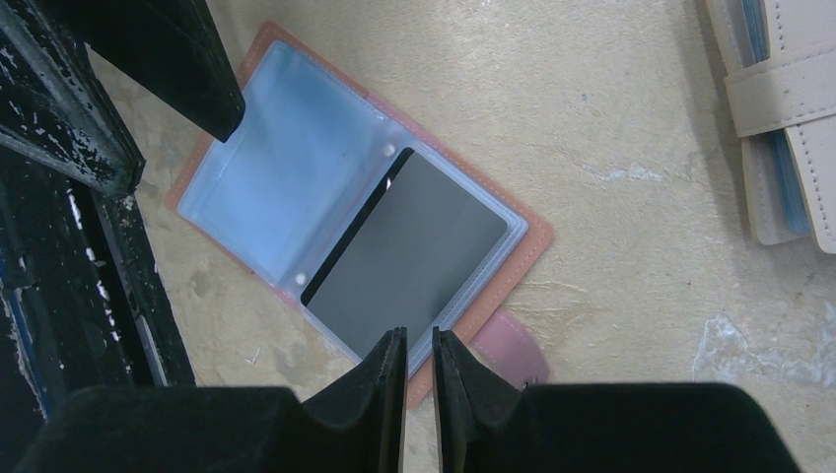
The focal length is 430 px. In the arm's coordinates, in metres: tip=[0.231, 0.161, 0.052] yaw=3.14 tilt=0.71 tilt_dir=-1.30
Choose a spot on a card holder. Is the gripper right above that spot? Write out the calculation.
Card holder: pixel (274, 189)
Where the gripper would land: (442, 315)
Gap right in the image ≈ -0.077 m
Gap up in the image ≈ 0.057 m
Image right, in the arm's axes = (cos(yaw), sin(yaw)) = (cos(3.14), sin(3.14)) = (-1.000, 0.002)
Image up, in the arm's axes = (-sin(yaw), cos(yaw)) = (-0.002, -1.000)
Move = gap right × image right + gap up × image up = -0.077 × (-1.000, 0.002) + 0.057 × (-0.002, -1.000) = (0.077, -0.057) m
Target = tip + move = (0.231, 0.161) + (0.077, -0.057) = (0.308, 0.104) m
Distance to move = √(0.077² + (-0.057)²) = 0.096 m
Lined up (within 0.02 m)? 0.096 ≥ 0.02, so no
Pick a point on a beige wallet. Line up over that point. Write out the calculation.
Beige wallet: pixel (782, 89)
Where the gripper would land: (442, 315)
Gap right in the image ≈ 0.111 m
Gap up in the image ≈ 0.083 m
Image right, in the arm's axes = (cos(yaw), sin(yaw)) = (cos(3.14), sin(3.14)) = (-1.000, 0.002)
Image up, in the arm's axes = (-sin(yaw), cos(yaw)) = (-0.002, -1.000)
Move = gap right × image right + gap up × image up = 0.111 × (-1.000, 0.002) + 0.083 × (-0.002, -1.000) = (-0.111, -0.083) m
Target = tip + move = (0.231, 0.161) + (-0.111, -0.083) = (0.120, 0.078) m
Distance to move = √((-0.111)² + (-0.083)²) = 0.139 m
Already lined up (within 0.02 m)? 0.139 ≥ 0.02, so no
